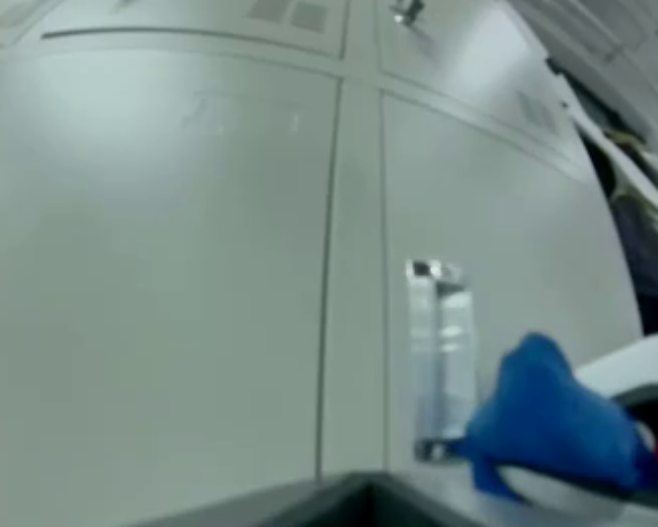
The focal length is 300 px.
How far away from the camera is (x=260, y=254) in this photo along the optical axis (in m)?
0.145

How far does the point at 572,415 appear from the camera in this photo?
0.076 meters

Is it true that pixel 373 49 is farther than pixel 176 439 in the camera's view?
Yes

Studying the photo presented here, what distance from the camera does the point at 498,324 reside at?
0.163 m

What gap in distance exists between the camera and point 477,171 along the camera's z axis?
217 mm

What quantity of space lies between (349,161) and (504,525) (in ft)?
0.611

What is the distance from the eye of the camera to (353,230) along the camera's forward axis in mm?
164

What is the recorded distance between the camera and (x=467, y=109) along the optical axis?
25.4 cm

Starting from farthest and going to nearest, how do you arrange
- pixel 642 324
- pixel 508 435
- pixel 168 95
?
pixel 642 324, pixel 168 95, pixel 508 435

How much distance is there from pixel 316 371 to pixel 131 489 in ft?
0.304

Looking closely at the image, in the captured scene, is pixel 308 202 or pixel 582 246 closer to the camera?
pixel 308 202

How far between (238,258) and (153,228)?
4.4 centimetres

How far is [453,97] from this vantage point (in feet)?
0.841

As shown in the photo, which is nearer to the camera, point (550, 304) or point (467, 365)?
point (467, 365)

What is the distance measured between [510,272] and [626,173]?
88.8 cm

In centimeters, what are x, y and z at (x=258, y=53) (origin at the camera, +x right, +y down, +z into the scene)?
(-5.4, -15.8, 21.2)

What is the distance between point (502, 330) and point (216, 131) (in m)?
0.204

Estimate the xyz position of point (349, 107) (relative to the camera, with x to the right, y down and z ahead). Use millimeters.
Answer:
(12, -110, 208)

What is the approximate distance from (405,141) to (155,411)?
0.702ft

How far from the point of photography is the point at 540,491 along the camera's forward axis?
0.279 ft

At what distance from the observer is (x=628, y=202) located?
0.557 m

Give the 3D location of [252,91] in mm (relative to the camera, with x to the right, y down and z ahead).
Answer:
(-51, -113, 192)

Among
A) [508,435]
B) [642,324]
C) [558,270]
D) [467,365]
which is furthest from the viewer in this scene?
[642,324]
